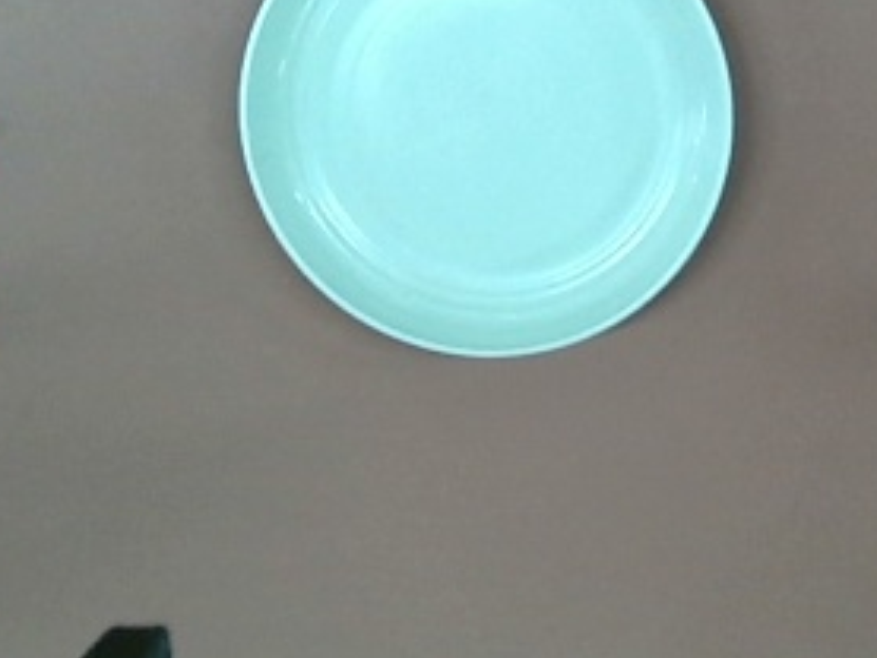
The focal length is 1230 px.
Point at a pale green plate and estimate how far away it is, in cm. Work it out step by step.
Position in the image: (485, 115)
Edge pixels: (239, 113), (736, 113)
Apparent span = 736 − 239 = 497 px
True span ≈ 20.0 cm
Depth = focal length × true span / apparent span = 1230 × 20.0 / 497 = 49.5 cm
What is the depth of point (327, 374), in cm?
54.7
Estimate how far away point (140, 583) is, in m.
0.57
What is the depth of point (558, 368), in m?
0.54
